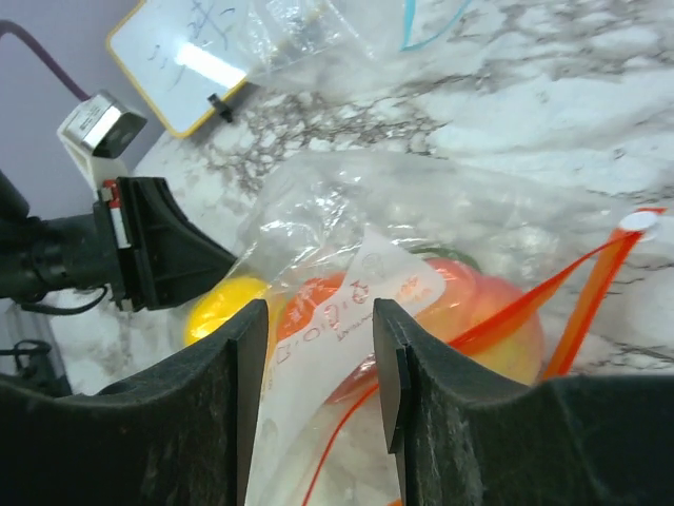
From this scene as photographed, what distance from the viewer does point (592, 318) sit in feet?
0.699

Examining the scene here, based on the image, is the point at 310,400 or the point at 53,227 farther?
the point at 53,227

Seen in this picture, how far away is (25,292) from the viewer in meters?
0.307

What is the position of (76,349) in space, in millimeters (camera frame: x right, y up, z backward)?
(-318, -114, -497)

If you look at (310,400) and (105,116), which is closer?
(310,400)

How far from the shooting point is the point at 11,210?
278mm

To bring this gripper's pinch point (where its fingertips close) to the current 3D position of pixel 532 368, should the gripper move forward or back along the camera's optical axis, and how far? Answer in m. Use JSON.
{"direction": "forward", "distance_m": 0.042}

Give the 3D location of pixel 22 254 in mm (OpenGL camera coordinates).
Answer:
(-227, 0, -294)

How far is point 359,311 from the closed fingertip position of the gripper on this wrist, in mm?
56

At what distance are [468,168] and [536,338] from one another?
15.9 cm

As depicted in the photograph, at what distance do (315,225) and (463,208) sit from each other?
134 mm

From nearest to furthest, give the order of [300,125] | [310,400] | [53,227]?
[310,400]
[53,227]
[300,125]

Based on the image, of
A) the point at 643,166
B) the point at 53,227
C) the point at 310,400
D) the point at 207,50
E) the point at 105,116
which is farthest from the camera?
the point at 207,50

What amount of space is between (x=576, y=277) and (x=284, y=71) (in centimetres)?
46.2

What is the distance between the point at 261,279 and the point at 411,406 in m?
0.253

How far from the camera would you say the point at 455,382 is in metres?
0.074

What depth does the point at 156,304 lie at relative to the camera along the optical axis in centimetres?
30.7

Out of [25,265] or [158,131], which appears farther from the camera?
[158,131]

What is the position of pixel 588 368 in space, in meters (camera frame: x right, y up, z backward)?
(0.128, -0.058, -0.210)

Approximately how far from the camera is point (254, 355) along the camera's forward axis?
0.122m

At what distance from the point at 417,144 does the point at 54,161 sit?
0.579 metres

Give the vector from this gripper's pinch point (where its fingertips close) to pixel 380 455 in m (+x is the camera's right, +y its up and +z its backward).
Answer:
(0.032, -0.101, -0.096)

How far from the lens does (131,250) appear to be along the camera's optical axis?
0.299 meters

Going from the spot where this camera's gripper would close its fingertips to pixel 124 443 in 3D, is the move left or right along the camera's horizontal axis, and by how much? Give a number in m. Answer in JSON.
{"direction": "left", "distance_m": 0.020}

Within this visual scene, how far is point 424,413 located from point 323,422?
0.223 m

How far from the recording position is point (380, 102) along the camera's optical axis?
16.14 inches

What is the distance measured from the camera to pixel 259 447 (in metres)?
0.292
